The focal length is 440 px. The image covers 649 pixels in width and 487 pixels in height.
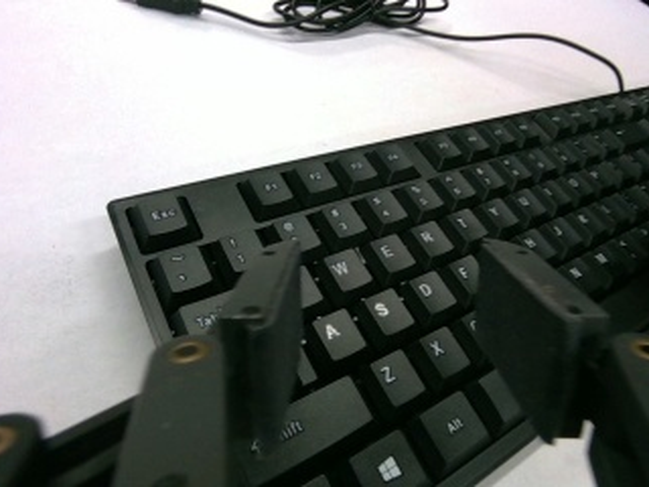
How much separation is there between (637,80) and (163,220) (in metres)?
0.39

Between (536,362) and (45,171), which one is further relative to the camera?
(45,171)

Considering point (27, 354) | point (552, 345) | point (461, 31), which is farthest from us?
point (461, 31)

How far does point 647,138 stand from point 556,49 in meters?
0.14

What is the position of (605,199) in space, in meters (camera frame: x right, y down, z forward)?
(0.135, -0.021, 0.201)

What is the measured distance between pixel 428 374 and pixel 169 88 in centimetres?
18.0

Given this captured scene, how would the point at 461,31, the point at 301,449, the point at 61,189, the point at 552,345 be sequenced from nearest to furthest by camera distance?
the point at 552,345
the point at 301,449
the point at 61,189
the point at 461,31

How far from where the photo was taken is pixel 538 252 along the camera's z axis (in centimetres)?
17.2

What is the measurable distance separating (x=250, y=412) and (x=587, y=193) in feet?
0.64

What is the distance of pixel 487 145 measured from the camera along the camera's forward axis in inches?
8.36

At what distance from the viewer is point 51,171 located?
0.578 ft

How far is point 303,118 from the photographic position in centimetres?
22.7

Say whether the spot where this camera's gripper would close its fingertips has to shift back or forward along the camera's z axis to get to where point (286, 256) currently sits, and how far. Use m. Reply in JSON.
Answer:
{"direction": "back", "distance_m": 0.018}

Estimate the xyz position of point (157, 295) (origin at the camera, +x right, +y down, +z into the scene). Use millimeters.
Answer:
(-50, 16, 136)

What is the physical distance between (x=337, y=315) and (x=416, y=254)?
43 mm

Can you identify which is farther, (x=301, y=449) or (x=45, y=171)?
(x=45, y=171)

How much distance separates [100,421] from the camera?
6.5 centimetres

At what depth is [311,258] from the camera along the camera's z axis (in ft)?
0.49

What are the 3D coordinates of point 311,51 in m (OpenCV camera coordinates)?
(-0.008, -0.116, 0.267)

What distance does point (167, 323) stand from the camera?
5.13 inches

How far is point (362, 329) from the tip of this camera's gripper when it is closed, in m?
0.04

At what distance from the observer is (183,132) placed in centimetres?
20.3

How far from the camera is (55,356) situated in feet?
0.44

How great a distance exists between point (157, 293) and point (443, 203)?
0.11 metres

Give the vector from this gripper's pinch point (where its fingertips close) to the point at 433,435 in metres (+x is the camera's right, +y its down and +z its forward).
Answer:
(0.013, 0.047, 0.010)

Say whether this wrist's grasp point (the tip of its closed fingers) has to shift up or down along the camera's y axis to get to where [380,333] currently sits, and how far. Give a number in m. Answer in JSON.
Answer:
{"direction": "down", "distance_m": 0.021}

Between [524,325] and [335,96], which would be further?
[335,96]
